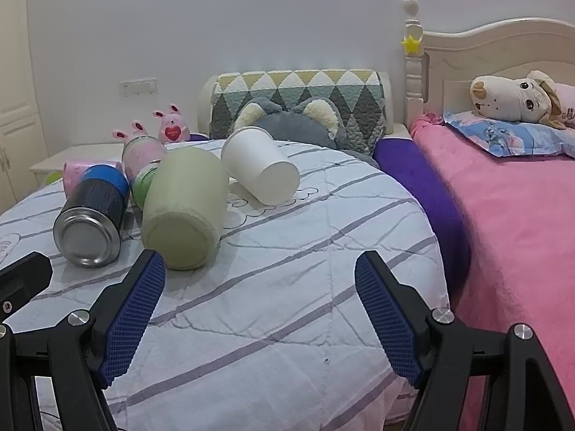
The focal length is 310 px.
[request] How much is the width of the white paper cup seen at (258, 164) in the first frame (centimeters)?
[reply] Somewhere near 5.7 centimeters.
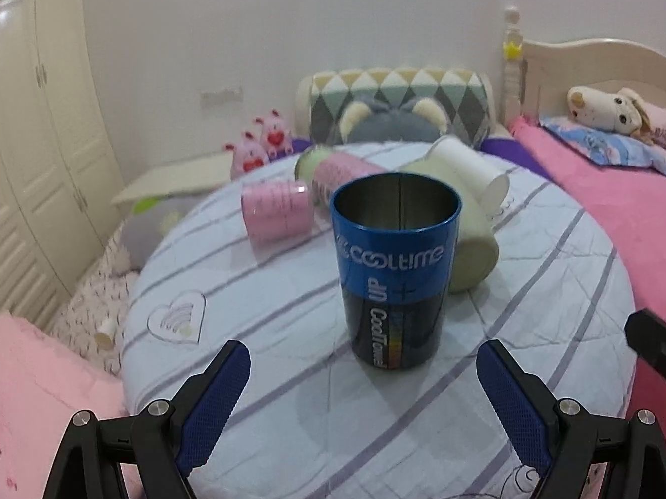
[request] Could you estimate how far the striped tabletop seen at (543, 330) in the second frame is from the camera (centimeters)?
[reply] About 19.7 centimeters from the camera.
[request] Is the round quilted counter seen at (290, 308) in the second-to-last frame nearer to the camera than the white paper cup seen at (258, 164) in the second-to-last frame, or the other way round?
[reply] The round quilted counter is nearer.
